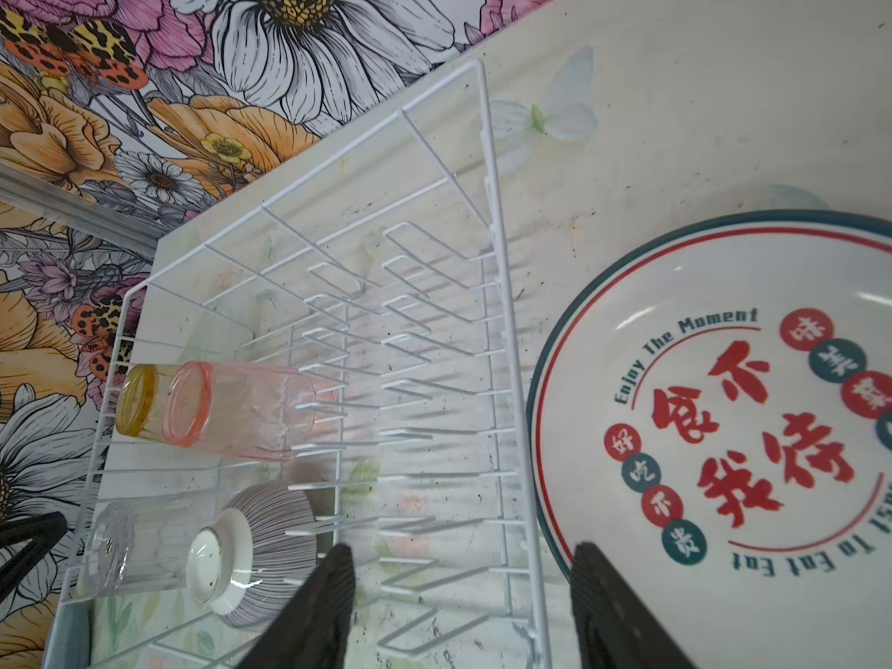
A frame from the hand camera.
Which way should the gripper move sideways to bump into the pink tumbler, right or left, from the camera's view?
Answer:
Left
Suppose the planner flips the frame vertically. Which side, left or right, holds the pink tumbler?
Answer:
Left
